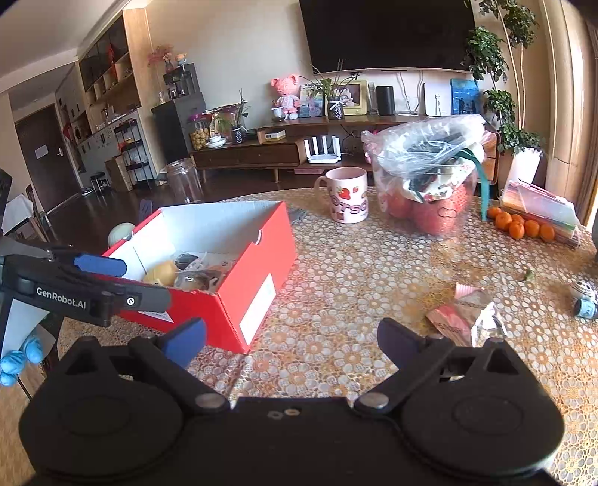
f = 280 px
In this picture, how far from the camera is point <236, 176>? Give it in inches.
96.2in

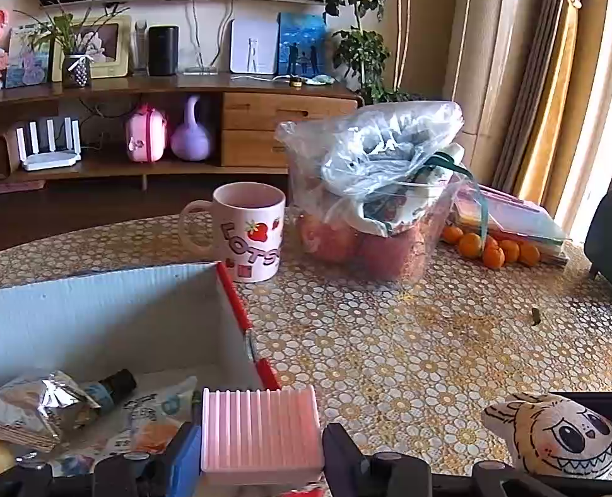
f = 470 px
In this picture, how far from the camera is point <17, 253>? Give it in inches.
21.0in

